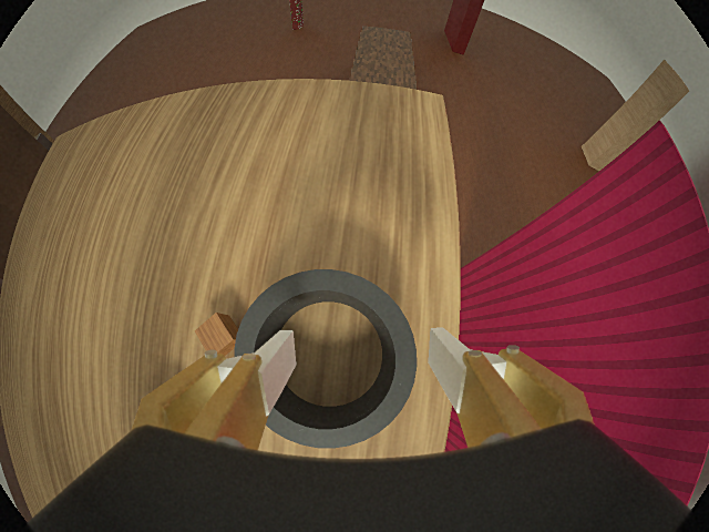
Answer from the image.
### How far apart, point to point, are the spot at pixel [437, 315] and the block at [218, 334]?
6.1in

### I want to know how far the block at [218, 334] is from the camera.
6.0in

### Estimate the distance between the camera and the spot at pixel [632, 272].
9.0in

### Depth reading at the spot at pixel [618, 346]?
9.3in

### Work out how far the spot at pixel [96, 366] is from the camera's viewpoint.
6.0in

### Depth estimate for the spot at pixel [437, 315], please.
7.2in

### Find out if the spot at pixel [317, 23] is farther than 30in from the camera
yes

